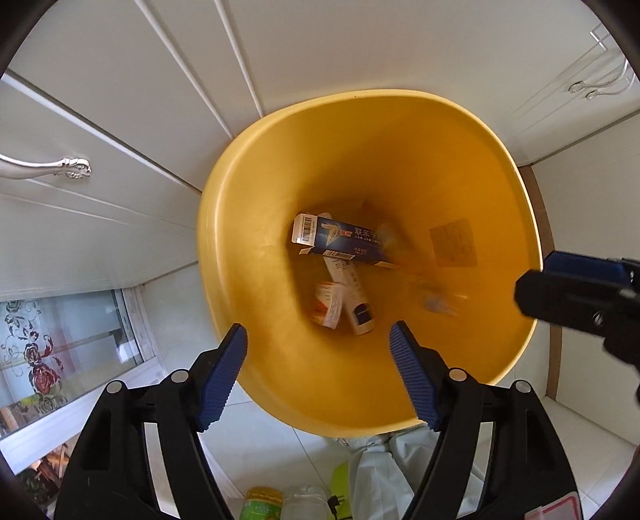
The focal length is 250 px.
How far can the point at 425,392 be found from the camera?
0.224ft

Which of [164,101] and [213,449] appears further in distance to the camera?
[213,449]

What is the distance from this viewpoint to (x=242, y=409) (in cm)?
61.9

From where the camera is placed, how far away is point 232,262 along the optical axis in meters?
0.140

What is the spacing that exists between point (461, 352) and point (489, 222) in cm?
11.4

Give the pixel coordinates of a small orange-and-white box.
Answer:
(328, 304)

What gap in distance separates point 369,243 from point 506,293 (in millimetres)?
179

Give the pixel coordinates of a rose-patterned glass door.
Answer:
[40, 352]

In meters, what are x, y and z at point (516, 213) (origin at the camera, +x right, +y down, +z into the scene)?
(0.149, -0.037, 0.138)

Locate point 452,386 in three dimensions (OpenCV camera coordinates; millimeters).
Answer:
(43, 40, 63)

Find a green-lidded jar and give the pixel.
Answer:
(264, 500)

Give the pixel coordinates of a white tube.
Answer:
[356, 296]

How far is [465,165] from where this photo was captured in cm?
16.9

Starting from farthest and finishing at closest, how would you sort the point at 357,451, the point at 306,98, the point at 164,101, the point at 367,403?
the point at 357,451 > the point at 367,403 > the point at 306,98 > the point at 164,101

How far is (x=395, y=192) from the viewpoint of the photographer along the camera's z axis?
28.0cm

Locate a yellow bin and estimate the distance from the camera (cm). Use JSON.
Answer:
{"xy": [248, 280], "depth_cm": 16.4}

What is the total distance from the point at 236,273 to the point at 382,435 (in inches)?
26.21

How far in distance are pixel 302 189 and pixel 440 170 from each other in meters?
0.138

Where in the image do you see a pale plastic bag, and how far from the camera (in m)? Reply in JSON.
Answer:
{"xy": [384, 460], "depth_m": 0.459}

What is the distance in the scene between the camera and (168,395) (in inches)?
2.30

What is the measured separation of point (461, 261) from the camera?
0.737 feet

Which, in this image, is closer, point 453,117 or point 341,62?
point 341,62

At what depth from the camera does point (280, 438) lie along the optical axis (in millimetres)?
619
